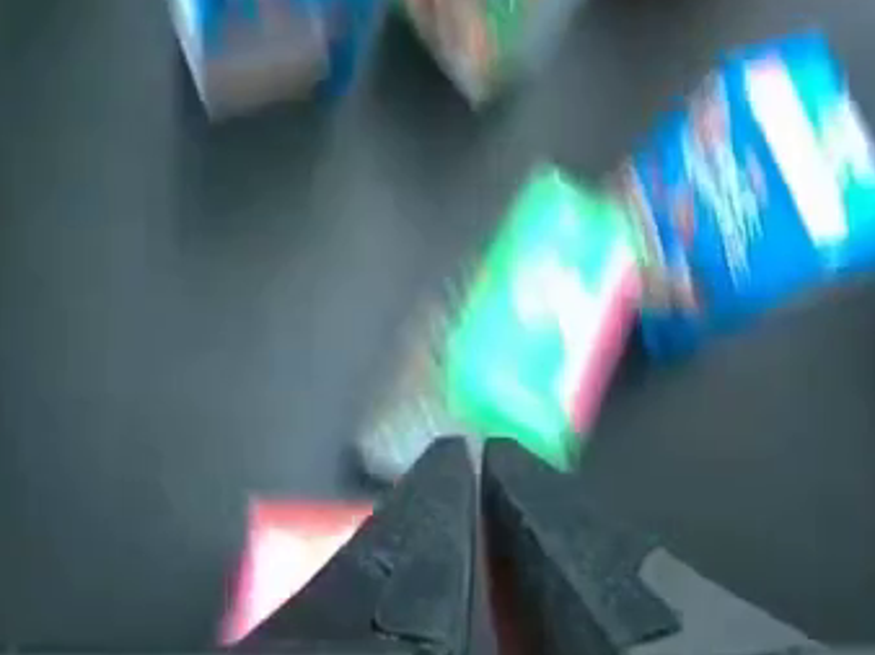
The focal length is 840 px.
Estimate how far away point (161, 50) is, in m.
0.373
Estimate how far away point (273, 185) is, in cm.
36.5
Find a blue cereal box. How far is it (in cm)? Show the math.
Position in the image: (759, 185)
Opposite edges: (695, 93), (786, 299)
Span in the image = sqrt((786 - 695)^2 + (299 - 93)^2) = 225 px
True span: about 8.3 cm
Depth = focal length * true span / span in the image = 840 * 8.3 / 225 = 31.0 cm
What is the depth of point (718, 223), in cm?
31.6
